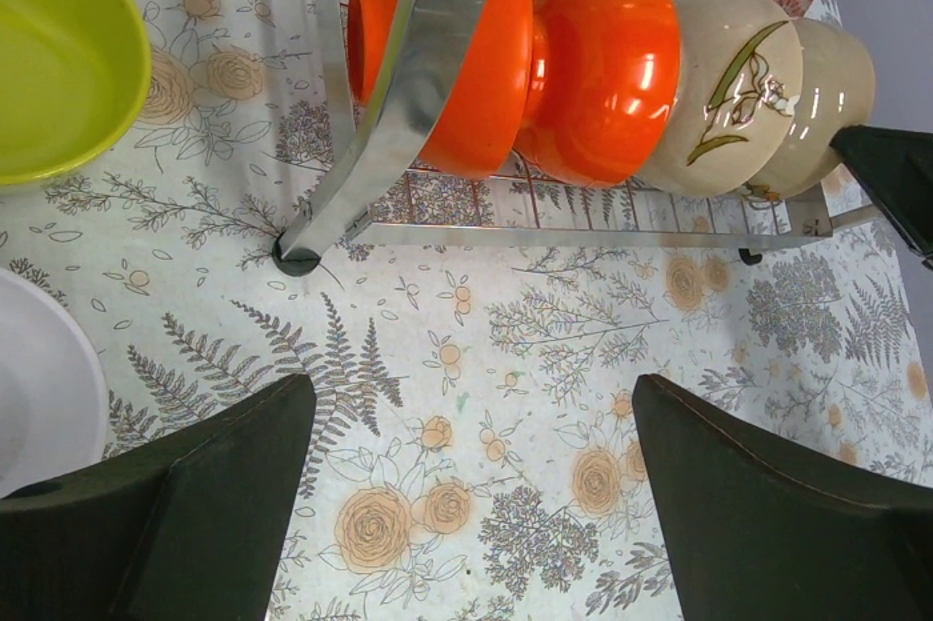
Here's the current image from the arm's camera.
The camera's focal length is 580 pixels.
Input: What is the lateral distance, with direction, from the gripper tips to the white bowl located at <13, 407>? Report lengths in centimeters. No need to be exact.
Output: 17 cm left or so.
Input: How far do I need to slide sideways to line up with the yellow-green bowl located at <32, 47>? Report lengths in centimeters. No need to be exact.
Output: My estimate is 19 cm left.
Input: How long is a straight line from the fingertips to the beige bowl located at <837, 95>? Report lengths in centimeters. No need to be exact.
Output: That's about 29 cm.
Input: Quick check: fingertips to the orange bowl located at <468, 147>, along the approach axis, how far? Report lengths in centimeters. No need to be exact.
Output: It's 12 cm.
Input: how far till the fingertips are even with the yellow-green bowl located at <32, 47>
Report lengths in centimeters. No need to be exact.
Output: 15 cm or so.
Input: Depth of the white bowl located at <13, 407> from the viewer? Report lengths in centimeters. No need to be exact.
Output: Maybe 21 cm.
